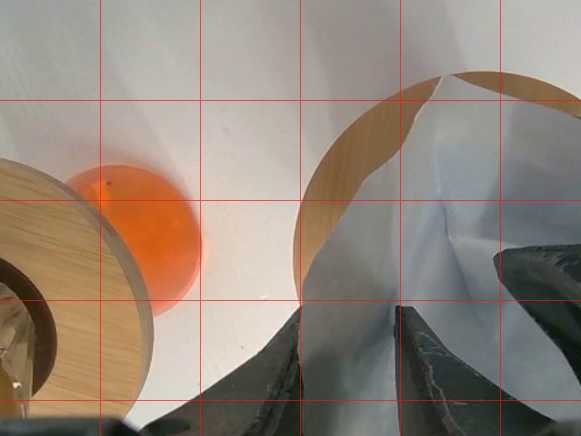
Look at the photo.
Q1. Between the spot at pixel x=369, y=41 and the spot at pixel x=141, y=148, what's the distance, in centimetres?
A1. approximately 14.1 centimetres

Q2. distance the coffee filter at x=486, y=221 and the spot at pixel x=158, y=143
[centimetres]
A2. approximately 22.7 centimetres

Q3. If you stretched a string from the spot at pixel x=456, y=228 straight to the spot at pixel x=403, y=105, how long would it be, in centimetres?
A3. approximately 4.9 centimetres

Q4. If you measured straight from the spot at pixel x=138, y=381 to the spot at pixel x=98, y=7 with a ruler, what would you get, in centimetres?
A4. approximately 21.3 centimetres

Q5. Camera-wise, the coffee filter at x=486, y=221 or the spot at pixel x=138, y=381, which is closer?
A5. the coffee filter at x=486, y=221

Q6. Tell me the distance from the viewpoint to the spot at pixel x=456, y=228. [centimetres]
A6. approximately 15.1 centimetres

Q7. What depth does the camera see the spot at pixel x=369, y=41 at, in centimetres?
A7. approximately 30.8 centimetres

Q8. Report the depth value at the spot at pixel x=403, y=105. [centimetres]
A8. approximately 18.0 centimetres

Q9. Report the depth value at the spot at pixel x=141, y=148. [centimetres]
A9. approximately 33.4 centimetres

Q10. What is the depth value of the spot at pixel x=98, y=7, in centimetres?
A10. approximately 32.2 centimetres

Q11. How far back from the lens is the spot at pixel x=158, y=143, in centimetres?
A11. approximately 33.2 centimetres

